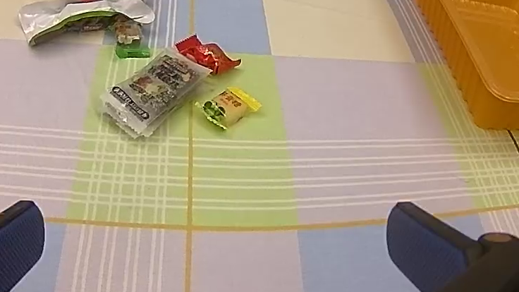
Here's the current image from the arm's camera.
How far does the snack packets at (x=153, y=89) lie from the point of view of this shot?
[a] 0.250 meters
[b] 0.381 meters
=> [b] 0.381 meters
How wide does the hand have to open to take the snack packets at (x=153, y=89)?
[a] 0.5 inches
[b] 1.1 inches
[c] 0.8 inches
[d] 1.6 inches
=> [d] 1.6 inches
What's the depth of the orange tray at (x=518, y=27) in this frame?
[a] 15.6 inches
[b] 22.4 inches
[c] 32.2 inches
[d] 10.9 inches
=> [b] 22.4 inches
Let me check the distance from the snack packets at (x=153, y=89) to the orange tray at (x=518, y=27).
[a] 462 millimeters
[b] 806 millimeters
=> [a] 462 millimeters
